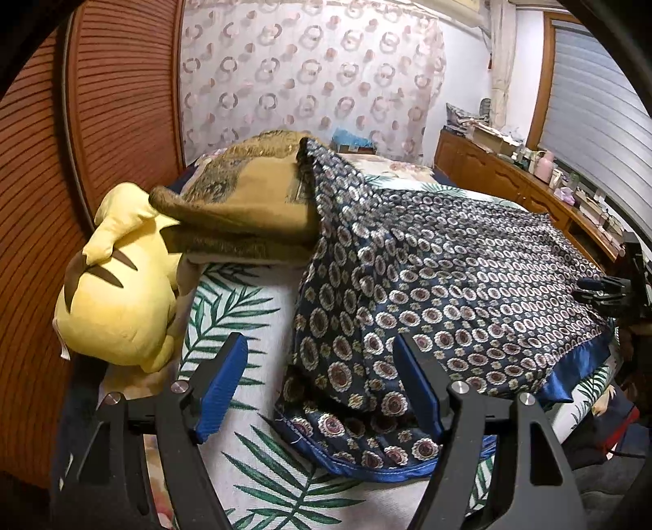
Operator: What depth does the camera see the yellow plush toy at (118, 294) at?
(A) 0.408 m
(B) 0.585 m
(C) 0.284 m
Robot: C
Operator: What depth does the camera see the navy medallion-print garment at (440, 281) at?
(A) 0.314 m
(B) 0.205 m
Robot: B
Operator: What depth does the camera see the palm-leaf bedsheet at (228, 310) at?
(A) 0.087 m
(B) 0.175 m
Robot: B
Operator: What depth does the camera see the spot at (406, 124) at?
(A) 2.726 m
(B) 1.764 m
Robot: B
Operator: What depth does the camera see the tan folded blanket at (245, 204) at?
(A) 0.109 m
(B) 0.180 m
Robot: B
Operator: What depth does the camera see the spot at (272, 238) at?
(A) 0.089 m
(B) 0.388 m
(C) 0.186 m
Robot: C
